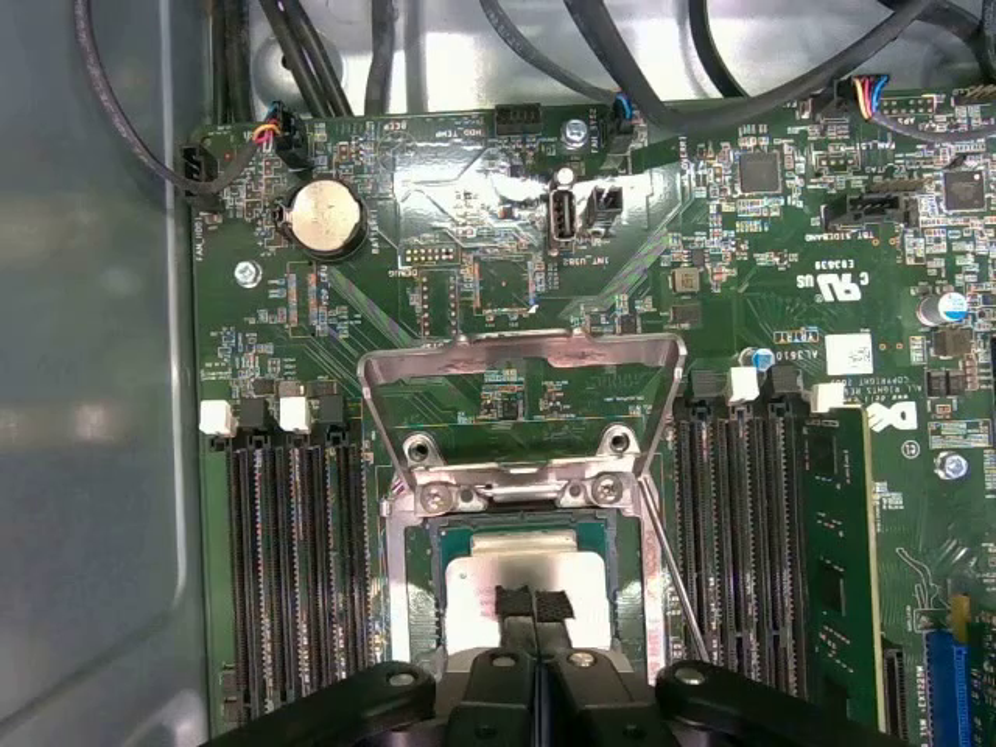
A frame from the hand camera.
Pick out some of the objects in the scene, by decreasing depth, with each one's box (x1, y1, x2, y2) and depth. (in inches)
black cable: [223, 0, 254, 123], 7.6 in
black cable: [364, 0, 395, 115], 7.6 in
black cable: [209, 0, 230, 124], 7.5 in
black cable: [258, 0, 331, 118], 7.4 in
black cable: [283, 0, 353, 117], 7.4 in
black cable: [688, 0, 747, 98], 7.2 in
black memory slot: [333, 440, 372, 674], 6.8 in
black memory slot: [675, 420, 703, 619], 6.8 in
black memory slot: [226, 448, 252, 724], 6.8 in
black memory slot: [713, 422, 739, 671], 6.8 in
black memory slot: [693, 412, 722, 661], 6.8 in
black memory slot: [725, 412, 759, 679], 6.8 in
black memory slot: [749, 417, 781, 686], 6.7 in
black cable: [565, 0, 935, 134], 6.6 in
blue connector slot: [924, 630, 971, 747], 6.5 in
black cable: [870, 112, 996, 145], 6.3 in
green circuit board: [193, 101, 996, 745], 6.2 in
black cable: [479, 0, 616, 103], 5.0 in

